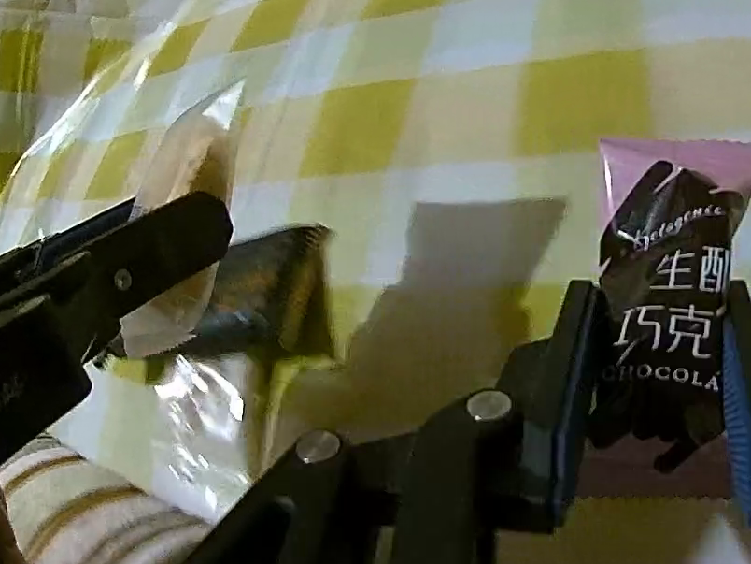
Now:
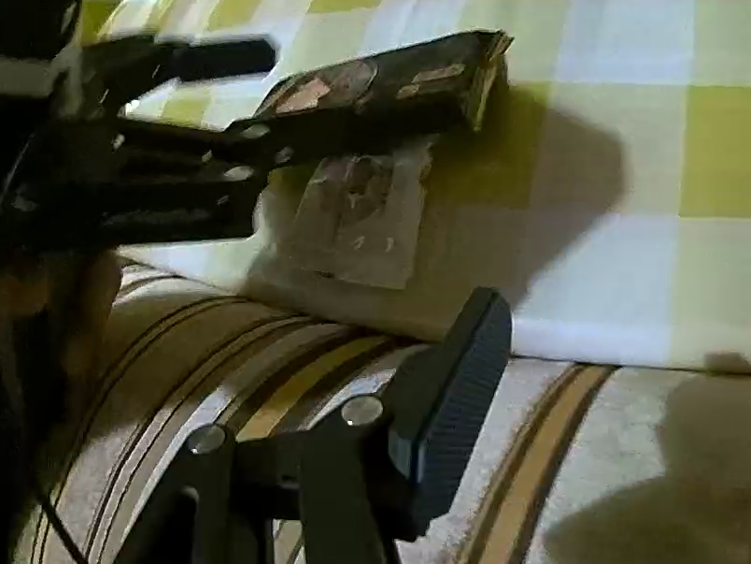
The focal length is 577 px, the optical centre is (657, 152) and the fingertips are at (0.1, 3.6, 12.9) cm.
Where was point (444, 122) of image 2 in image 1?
[253, 338]
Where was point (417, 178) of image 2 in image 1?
[245, 390]
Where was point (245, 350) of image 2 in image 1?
[139, 544]
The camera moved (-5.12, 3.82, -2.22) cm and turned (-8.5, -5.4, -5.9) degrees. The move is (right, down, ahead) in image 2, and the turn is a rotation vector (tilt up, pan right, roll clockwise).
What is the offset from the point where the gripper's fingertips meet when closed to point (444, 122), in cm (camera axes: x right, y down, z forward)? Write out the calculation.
Match in image 1: (253, 338)
Lens distortion: too large to triangulate
Depth: about 19.8 cm
Right of the camera: about -7.7 cm
Down from the camera: about -1.1 cm
Offset = (right, down, depth) - fingertips = (-7.7, -1.1, 19.8) - (0.1, 3.6, 12.9) = (-7.8, -4.7, 6.9) cm
Would the fingertips close on that exact spot? no
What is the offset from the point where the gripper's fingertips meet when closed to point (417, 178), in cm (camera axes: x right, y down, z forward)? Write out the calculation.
Match in image 1: (245, 390)
Lens distortion: too large to triangulate
Depth: about 20.9 cm
Right of the camera: about -9.3 cm
Down from the camera: about 1.0 cm
Offset = (right, down, depth) - fingertips = (-9.3, 1.0, 20.9) - (0.1, 3.6, 12.9) = (-9.4, -2.6, 8.0) cm
Would the fingertips close on that exact spot? no
